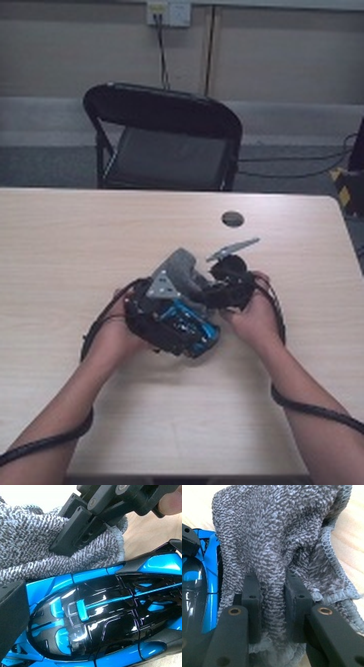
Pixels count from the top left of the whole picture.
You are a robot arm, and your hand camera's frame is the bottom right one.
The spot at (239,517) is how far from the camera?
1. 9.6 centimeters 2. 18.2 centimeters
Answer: 1. 9.6 centimeters
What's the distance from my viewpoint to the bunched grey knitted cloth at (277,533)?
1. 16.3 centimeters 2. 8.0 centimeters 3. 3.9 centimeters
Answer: 2. 8.0 centimeters
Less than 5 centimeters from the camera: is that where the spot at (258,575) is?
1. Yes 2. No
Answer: 2. No
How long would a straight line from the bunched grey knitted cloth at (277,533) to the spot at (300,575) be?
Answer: 2.8 centimeters
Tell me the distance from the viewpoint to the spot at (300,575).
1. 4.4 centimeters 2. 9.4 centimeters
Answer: 2. 9.4 centimeters
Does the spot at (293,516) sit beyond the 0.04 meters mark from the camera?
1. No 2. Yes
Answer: 2. Yes
